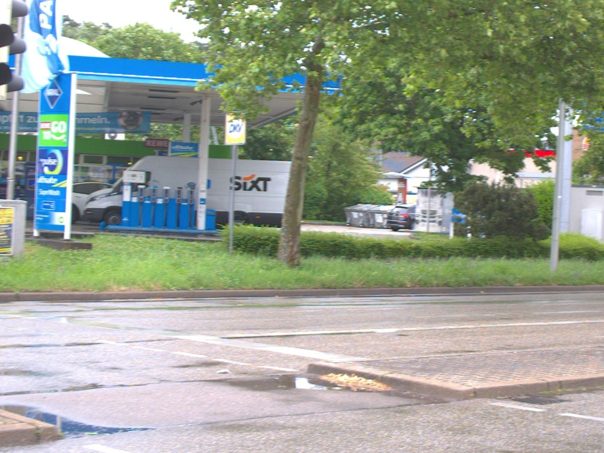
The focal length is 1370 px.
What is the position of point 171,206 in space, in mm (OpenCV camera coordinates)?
(-4200, -632, 44081)

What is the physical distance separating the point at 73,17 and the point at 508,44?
40.5ft

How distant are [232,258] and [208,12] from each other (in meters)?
5.20

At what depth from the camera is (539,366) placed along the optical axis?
1357 cm

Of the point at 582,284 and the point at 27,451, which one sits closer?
the point at 27,451

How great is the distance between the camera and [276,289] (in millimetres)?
25972

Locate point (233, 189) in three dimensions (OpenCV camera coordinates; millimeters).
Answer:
(-2308, -1231, 46015)

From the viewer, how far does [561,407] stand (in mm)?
11355

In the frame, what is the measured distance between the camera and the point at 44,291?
2290cm

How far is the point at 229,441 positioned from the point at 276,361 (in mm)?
4777

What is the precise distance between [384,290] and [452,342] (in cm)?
1106

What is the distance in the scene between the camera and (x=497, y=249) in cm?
3944

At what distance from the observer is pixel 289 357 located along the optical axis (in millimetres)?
14375

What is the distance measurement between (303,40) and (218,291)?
15.7ft

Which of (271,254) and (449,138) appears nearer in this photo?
(271,254)

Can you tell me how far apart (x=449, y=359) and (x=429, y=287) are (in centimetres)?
1501

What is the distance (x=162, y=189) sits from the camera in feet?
150

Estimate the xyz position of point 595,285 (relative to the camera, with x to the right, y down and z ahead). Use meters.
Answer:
(6.97, 1.39, 32.53)

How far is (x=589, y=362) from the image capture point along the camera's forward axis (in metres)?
14.3

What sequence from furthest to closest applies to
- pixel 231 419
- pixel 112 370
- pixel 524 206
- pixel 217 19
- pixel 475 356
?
pixel 524 206, pixel 217 19, pixel 475 356, pixel 112 370, pixel 231 419

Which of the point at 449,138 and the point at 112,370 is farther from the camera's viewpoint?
the point at 449,138

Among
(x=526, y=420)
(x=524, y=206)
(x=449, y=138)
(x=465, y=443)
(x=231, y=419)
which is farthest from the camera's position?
(x=449, y=138)

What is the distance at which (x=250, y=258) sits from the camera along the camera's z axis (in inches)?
1110
